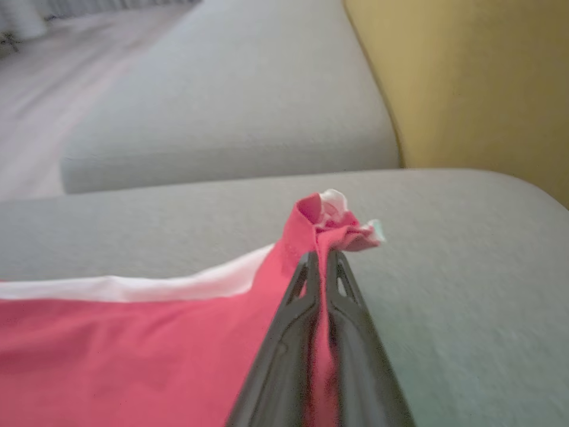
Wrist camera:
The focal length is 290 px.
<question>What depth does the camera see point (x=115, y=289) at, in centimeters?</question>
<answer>20.7 cm</answer>
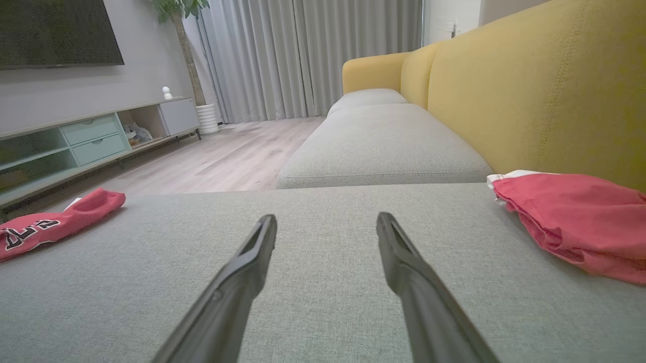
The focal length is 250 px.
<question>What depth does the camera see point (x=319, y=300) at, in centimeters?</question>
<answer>22.0 cm</answer>
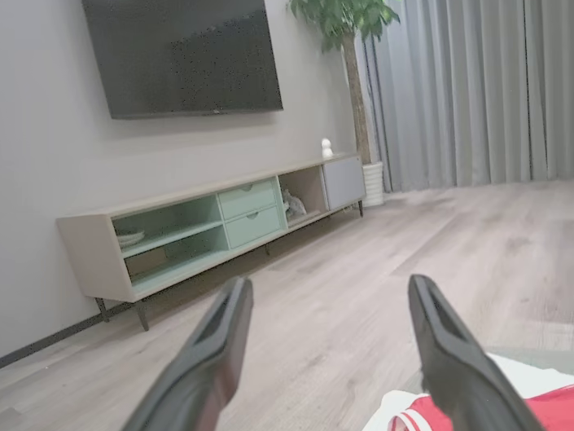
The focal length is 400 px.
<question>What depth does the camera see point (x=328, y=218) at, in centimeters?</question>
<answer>325.7 cm</answer>
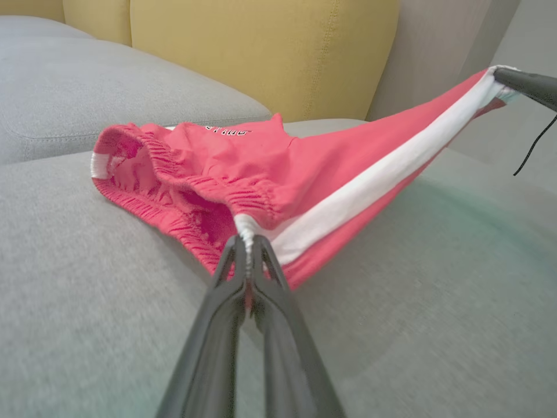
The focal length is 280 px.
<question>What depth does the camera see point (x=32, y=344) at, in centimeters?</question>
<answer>10.6 cm</answer>
